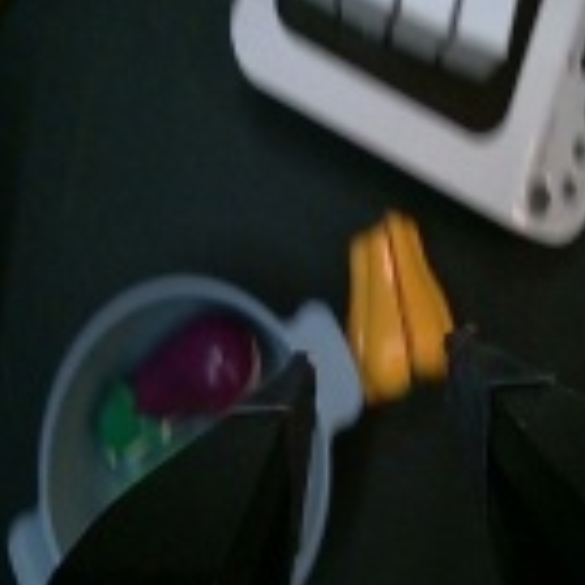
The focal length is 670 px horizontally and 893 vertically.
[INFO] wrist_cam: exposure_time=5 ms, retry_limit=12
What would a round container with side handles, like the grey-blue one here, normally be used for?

It is normally used for cooking or holding food.

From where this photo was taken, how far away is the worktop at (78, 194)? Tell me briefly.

Depth: 36.4 cm.

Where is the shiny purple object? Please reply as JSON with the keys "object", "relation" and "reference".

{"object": "shiny purple object", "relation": "in", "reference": "grey-blue pot"}

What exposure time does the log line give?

5 ms

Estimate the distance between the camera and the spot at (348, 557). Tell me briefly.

Roughly 35.4 cm from the viewpoint.

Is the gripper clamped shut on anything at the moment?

No, its jaws are open.

